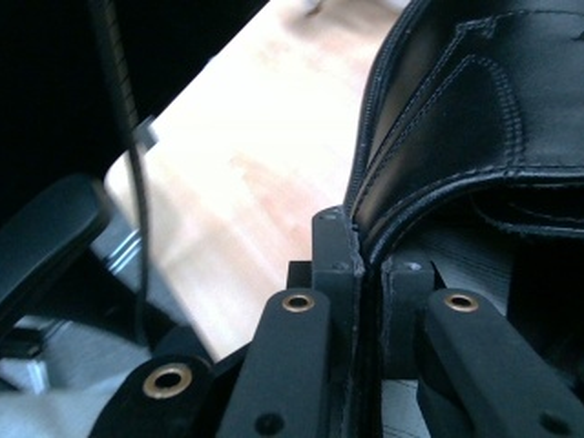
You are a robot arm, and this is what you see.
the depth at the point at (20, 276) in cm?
37.9 cm
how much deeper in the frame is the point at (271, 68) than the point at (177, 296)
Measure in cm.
6.1 cm
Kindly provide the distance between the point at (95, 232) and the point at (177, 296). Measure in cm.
9.6 cm
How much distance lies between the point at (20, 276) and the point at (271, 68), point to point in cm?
32.3 cm
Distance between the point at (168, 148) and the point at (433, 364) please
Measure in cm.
45.4 cm
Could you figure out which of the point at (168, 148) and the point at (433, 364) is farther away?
the point at (168, 148)
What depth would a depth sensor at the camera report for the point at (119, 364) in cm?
124.4 cm
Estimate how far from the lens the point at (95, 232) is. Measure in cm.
38.5 cm
